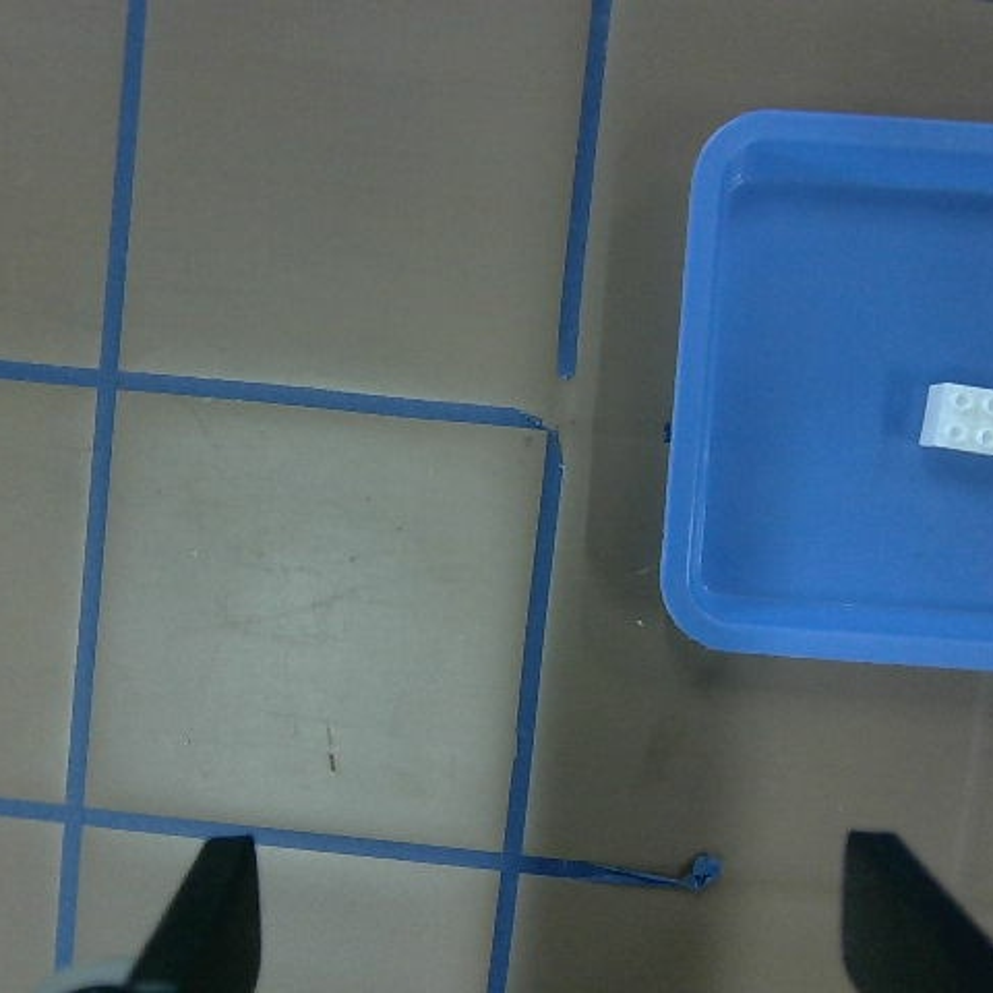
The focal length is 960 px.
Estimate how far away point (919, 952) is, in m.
0.12
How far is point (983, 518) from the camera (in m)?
0.50
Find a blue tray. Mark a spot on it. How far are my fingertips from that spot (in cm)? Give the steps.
Where the fingertips would meet: at (555, 843), depth ≈ 16.0 cm
Blue tray: at (878, 259), depth ≈ 49.2 cm
Ahead = object depth − fingertip depth = 49.2 − 16.0 = 33.2 cm
Right of the fingertips ≈ 19.1 cm
Down from the fingertips ≈ -18.0 cm
Distance = √(ahead² + right² + down²) = √(33.2² + 19.1² + (-18.0)²) = 42.3 cm
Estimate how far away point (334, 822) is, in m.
0.52
